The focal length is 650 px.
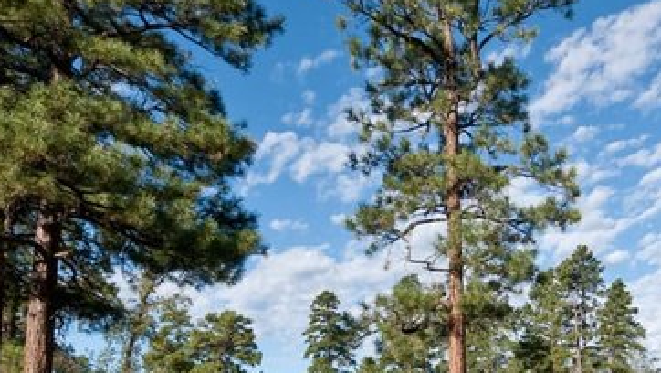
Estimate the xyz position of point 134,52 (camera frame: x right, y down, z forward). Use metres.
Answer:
(-3.11, -2.16, 11.54)

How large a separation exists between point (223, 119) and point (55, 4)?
305 centimetres

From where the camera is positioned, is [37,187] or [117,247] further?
[117,247]

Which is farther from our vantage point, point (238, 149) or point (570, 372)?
point (570, 372)

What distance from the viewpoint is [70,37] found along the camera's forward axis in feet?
38.9

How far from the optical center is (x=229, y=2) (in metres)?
12.5

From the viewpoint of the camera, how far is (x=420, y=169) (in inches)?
583

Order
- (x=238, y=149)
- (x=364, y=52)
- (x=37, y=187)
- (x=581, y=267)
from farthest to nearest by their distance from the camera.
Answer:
(x=581, y=267) > (x=364, y=52) > (x=238, y=149) > (x=37, y=187)

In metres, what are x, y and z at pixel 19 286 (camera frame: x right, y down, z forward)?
(-5.66, 1.92, 13.02)

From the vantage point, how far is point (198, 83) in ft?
44.9

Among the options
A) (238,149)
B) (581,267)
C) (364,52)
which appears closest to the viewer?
(238,149)

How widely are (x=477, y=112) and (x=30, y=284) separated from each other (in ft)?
32.8

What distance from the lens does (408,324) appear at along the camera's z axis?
14.8 metres

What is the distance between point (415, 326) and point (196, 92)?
695cm

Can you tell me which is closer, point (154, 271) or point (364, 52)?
point (154, 271)

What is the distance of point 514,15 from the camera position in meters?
15.3

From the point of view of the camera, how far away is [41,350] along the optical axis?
38.7 feet

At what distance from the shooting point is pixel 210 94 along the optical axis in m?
13.7

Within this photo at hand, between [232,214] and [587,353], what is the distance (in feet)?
136

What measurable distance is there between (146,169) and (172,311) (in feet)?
118

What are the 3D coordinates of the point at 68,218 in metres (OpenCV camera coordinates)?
(-4.55, 0.63, 12.45)

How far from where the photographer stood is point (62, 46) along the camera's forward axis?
12.4 m

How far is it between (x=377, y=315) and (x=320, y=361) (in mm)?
38719
